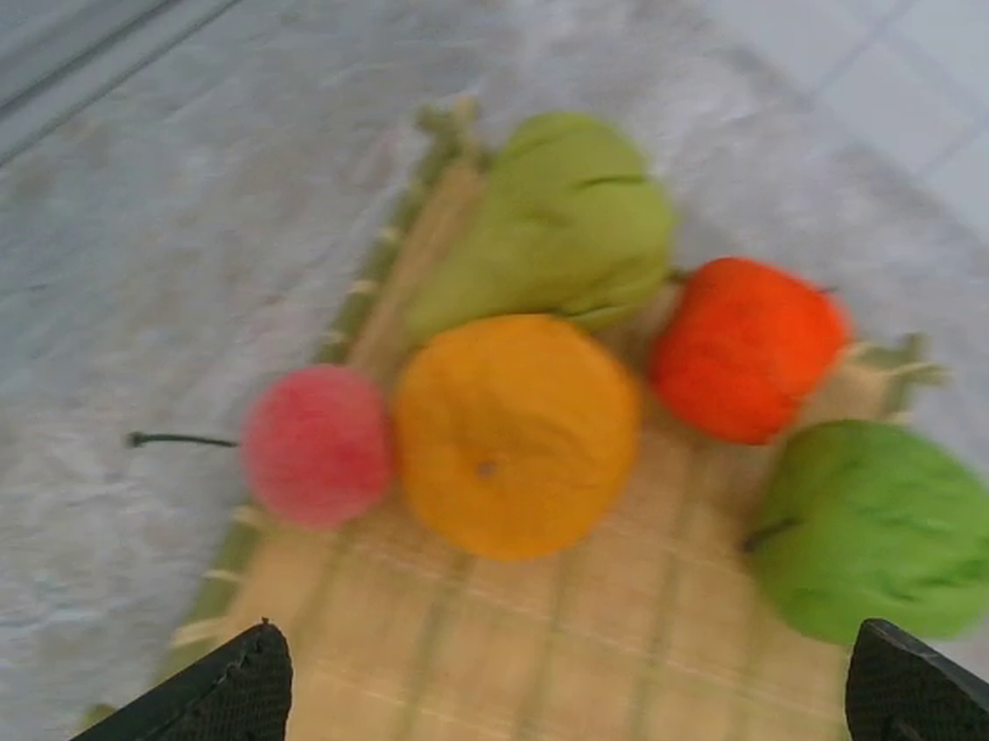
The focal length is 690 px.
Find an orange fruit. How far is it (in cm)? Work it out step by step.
Position in the image: (515, 434)
Edges: (394, 437), (638, 437)
Span in pixels = 638 - 394 = 244 px
Real span ≈ 6.2 cm
Distance = focal length * real span / span in pixels = 690 * 6.2 / 244 = 17.5 cm
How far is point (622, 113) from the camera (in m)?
0.30
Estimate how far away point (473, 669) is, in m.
0.20
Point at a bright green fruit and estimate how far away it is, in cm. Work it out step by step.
Position in the image: (879, 525)
Edges: (844, 645), (915, 432)
Span in pixels = sqrt((915 - 844)^2 + (645 - 432)^2) = 225 px
Real span ≈ 6.6 cm
Distance = focal length * real span / span in pixels = 690 * 6.6 / 225 = 20.2 cm
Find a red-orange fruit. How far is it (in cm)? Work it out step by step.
Position in the image: (747, 346)
Edges: (704, 433), (790, 276)
Span in pixels = sqrt((790 - 704)^2 + (433 - 276)^2) = 179 px
Real span ≈ 5.6 cm
Distance = focal length * real span / span in pixels = 690 * 5.6 / 179 = 21.6 cm
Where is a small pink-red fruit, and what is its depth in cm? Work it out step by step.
Position in the image: (317, 446)
Edges: (305, 369), (327, 527)
Span in pixels = sqrt((327 - 305)^2 + (527 - 369)^2) = 160 px
Real span ≈ 4.0 cm
Distance = focal length * real span / span in pixels = 690 * 4.0 / 160 = 17.2 cm
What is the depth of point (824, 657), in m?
0.24
